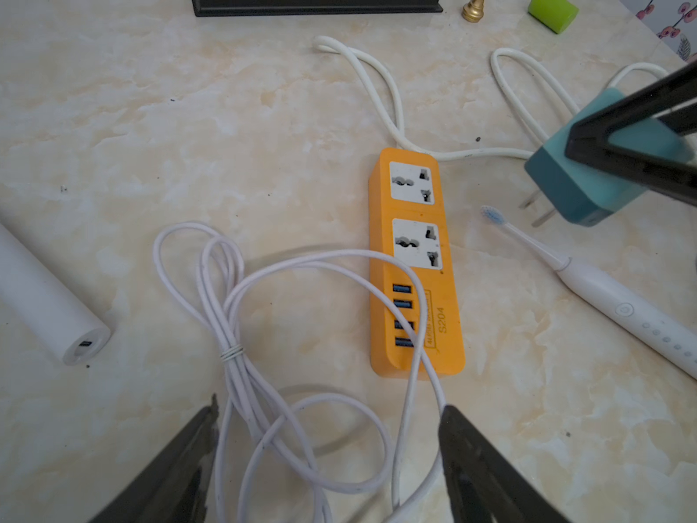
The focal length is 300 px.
- Seen from the camera, is the motion left or right when the hand shifts sideways from where the teal charger block @ (587, 192) is to where the orange power strip is?
- left
- With one ping from a sonar on the camera, would it pick up the echo off the orange power strip before the one off the teal charger block @ (587, 192)?
- no
- A robot must accept the correct claim about distance to the camera. Which does it accept: the teal charger block @ (587, 192) is nearer or the orange power strip is nearer?
- the teal charger block is nearer
- If this photo were rotated 90 degrees clockwise, would the orange power strip be above or below the teal charger block @ (587, 192)?
- above
